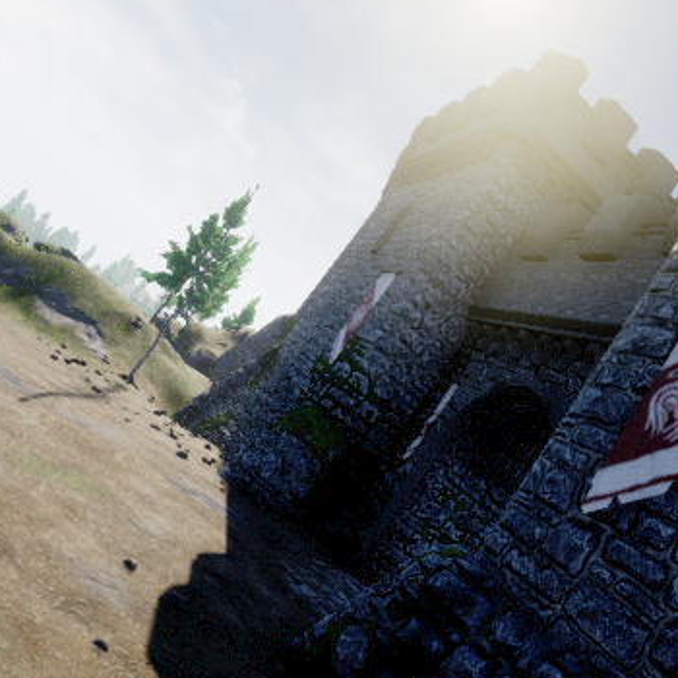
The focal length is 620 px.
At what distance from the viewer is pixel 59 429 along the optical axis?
12608 mm

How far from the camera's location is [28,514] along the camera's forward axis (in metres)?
8.64

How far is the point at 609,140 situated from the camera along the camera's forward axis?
2002cm

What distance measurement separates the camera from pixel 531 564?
28.1 feet

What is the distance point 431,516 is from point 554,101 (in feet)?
44.9

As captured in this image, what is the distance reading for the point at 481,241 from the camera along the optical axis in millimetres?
20216

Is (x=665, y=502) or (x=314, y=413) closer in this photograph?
(x=665, y=502)

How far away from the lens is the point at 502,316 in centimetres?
1831

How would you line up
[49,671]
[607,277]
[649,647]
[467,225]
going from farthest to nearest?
[467,225] > [607,277] > [649,647] > [49,671]

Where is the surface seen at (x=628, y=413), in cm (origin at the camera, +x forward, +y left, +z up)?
(870, -422, -106)

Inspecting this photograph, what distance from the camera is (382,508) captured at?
18.2m

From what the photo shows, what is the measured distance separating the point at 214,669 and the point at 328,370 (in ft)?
43.5

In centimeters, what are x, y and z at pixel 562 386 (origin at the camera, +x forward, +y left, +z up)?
(1474, -550, -113)

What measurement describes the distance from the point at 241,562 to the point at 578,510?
648cm

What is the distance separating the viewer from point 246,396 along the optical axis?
82.4ft

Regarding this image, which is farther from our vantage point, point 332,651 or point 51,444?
point 51,444

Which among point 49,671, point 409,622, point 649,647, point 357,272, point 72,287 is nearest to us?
point 49,671

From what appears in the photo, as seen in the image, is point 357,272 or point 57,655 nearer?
point 57,655

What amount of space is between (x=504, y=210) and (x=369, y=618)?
14833mm

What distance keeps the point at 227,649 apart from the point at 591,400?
249 inches

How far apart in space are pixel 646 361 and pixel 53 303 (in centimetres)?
2433

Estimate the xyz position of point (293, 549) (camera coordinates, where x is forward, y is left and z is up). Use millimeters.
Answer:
(15489, 1009, -5034)

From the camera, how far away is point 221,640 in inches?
343
